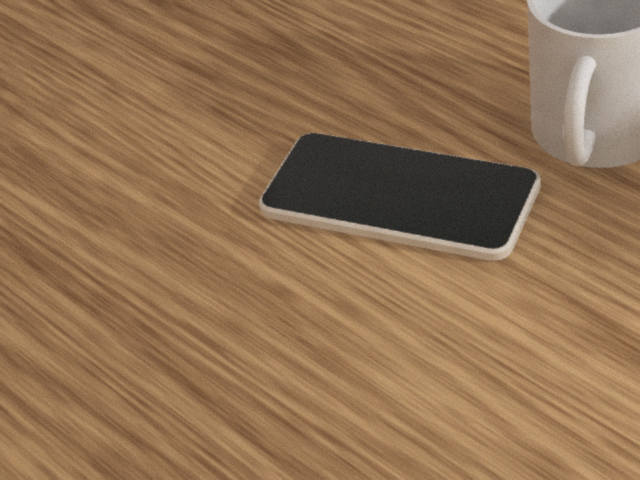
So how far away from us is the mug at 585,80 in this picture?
29.1in.

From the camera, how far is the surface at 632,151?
31.3in.

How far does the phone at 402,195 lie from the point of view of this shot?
31.2in.

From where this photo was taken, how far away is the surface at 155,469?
27.0in.

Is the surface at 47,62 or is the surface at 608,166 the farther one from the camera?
The surface at 47,62.

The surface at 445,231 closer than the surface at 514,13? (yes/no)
Yes.

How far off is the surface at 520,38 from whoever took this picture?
35.3in.

